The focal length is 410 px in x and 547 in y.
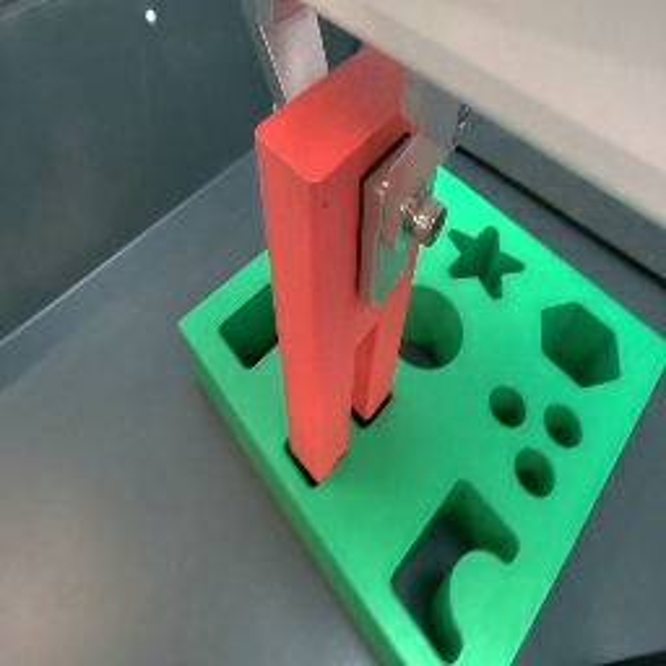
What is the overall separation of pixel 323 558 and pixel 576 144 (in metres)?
0.197

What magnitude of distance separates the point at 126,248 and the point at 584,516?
14.70 inches

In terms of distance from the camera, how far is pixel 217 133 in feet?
1.283

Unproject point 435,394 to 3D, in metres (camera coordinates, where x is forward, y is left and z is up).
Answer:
(0.243, -0.066, -0.028)

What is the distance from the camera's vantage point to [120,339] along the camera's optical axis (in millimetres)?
318

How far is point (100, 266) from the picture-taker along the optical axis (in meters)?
0.352

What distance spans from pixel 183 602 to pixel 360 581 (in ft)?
0.364

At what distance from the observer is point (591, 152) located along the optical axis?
65mm

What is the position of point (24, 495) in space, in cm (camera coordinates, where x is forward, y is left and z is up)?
(26.2, 19.6, -8.0)

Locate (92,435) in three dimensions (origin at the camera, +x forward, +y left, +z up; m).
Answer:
(0.282, 0.163, -0.054)

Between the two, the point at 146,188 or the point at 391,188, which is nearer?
the point at 391,188

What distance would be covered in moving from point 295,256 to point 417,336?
0.683ft

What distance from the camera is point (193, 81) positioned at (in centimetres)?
35.2

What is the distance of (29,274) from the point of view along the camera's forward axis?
0.313m

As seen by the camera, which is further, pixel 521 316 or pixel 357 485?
pixel 521 316

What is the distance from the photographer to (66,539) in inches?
9.84

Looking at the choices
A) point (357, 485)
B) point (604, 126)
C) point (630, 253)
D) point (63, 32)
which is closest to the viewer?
point (604, 126)

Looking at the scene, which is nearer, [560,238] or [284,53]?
[284,53]

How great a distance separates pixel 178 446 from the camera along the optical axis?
0.279 meters

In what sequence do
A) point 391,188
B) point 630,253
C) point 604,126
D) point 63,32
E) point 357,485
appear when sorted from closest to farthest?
point 604,126 → point 391,188 → point 357,485 → point 63,32 → point 630,253

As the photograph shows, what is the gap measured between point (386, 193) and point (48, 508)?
26.9 cm

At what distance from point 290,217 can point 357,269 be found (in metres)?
0.032

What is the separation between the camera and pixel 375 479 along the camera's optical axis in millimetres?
219
